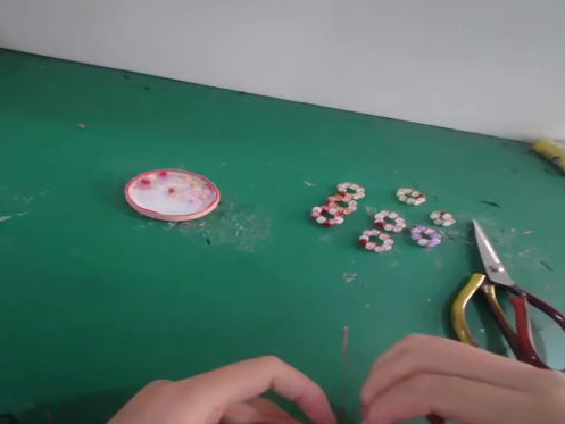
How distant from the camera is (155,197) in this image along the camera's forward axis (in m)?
0.29

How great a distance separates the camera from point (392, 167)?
17.26 inches

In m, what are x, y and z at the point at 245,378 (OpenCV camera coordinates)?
(-0.015, 0.088, 0.130)

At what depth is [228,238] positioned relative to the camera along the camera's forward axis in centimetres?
28.0

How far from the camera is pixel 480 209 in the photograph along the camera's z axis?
40.8 centimetres

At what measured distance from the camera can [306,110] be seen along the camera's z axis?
503 mm

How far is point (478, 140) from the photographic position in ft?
1.89

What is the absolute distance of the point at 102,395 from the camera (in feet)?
0.54

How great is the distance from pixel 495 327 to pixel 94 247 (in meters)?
0.31

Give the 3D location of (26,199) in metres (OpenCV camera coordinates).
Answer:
(-0.194, -0.012, 0.264)

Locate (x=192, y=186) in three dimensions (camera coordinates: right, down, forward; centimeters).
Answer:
(-8.1, -2.8, 31.3)

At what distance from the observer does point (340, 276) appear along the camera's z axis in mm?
273

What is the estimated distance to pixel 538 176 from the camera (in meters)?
0.52

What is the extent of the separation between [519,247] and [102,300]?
1.281ft

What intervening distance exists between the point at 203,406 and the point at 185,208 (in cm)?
20.1
